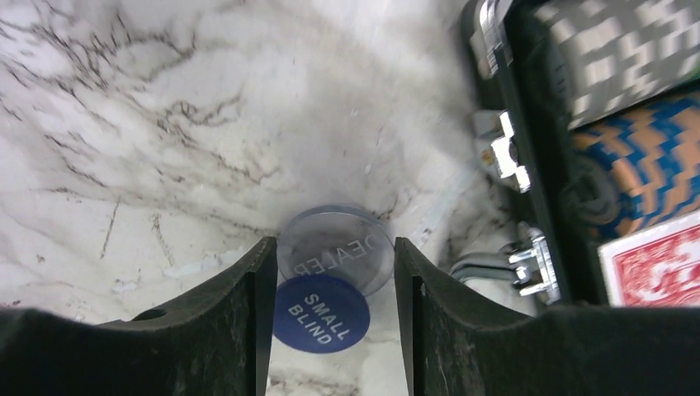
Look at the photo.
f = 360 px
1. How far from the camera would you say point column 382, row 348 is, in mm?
178 mm.
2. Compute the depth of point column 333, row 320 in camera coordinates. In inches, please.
5.6 in.
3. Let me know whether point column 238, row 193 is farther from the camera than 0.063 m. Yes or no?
Yes.
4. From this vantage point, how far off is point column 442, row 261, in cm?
16.5 cm.
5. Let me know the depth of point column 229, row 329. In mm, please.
78 mm.
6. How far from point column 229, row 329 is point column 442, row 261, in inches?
4.4 in.
